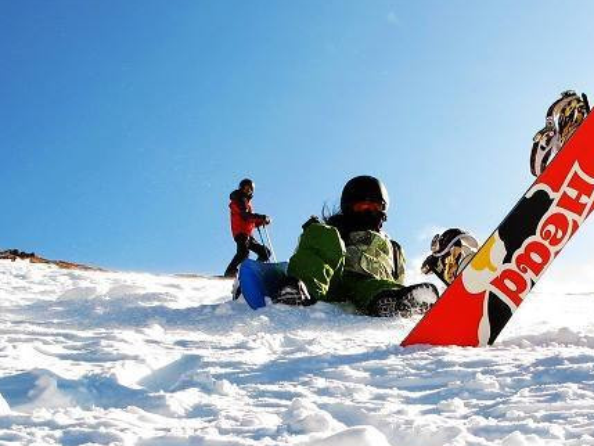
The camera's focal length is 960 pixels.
more distant: the green jacket at pixel x=346, y=263 or the red snowboard:
green jacket
